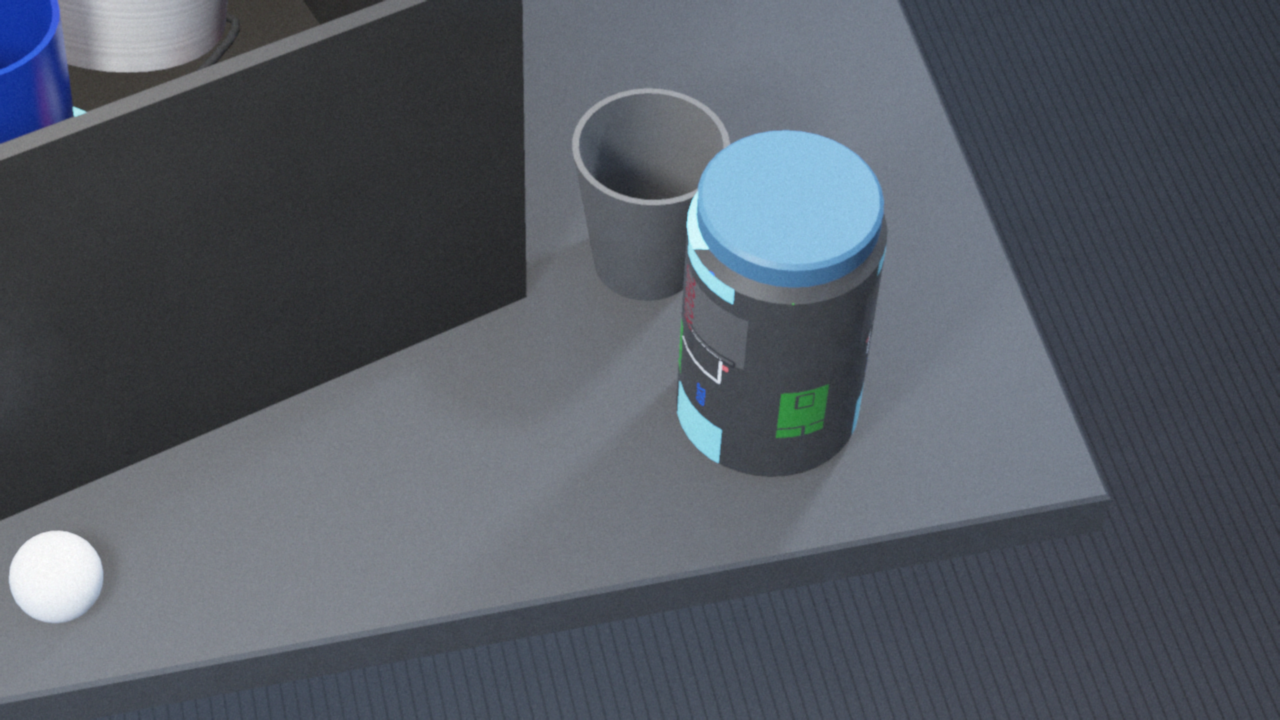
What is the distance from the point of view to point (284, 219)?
3.507 feet

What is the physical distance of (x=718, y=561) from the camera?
1.114 meters

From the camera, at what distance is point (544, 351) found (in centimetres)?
118.5

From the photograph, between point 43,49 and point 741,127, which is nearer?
point 43,49

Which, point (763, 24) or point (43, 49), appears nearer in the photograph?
point (43, 49)

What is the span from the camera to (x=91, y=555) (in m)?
1.070

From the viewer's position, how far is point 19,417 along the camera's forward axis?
107.2 cm

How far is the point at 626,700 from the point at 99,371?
100.7 centimetres

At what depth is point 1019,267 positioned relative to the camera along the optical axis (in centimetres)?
231.7

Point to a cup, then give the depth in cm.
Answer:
(643, 165), 120.8 cm

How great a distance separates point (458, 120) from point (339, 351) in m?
0.140

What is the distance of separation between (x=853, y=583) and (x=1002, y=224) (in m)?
0.440

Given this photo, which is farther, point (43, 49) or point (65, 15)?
point (65, 15)

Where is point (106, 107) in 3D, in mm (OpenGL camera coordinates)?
(-211, 100, -975)

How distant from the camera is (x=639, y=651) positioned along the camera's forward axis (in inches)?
80.64

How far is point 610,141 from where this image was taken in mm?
1189

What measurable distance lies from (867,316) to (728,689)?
3.272 feet

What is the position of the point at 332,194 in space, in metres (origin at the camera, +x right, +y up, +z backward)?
(-0.134, 0.072, -1.074)
